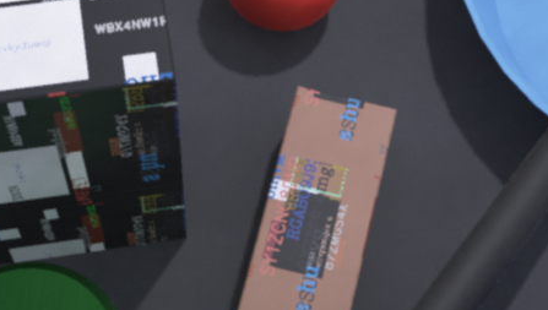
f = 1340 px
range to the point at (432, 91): 65.9 centimetres
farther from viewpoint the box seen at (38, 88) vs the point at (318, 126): the point at (318, 126)
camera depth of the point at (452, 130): 65.1 centimetres
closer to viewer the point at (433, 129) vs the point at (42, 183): the point at (42, 183)
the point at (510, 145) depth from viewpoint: 64.9 centimetres
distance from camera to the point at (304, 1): 62.9 centimetres
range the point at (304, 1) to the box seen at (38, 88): 19.5 centimetres
